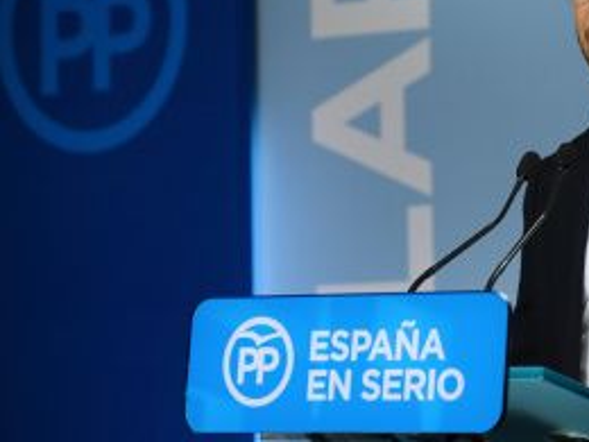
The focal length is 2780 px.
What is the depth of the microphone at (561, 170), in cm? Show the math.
Edges: (568, 142), (493, 288)
Real span across the line of sight: about 25.9 cm
Span in pixels = sqrt((568 - 493)^2 + (288 - 142)^2) = 164 px
Depth = focal length * real span / span in pixels = 2780 * 25.9 / 164 = 439.0 cm
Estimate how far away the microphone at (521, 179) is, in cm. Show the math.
Edges: (537, 152), (413, 293)
Real span across the line of sight: about 29.1 cm
Span in pixels = sqrt((537 - 413)^2 + (293 - 152)^2) = 188 px
Depth = focal length * real span / span in pixels = 2780 * 29.1 / 188 = 430.3 cm
